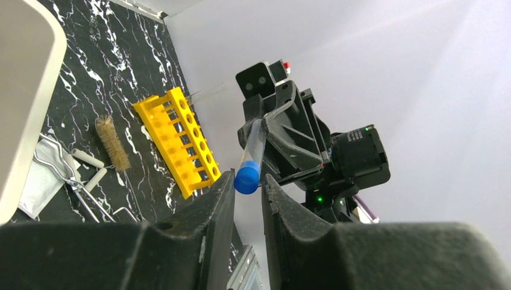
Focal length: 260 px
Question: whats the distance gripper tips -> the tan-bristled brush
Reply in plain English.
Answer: I'd put it at 35.8 cm.

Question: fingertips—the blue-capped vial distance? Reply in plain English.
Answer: That's about 1.5 cm.

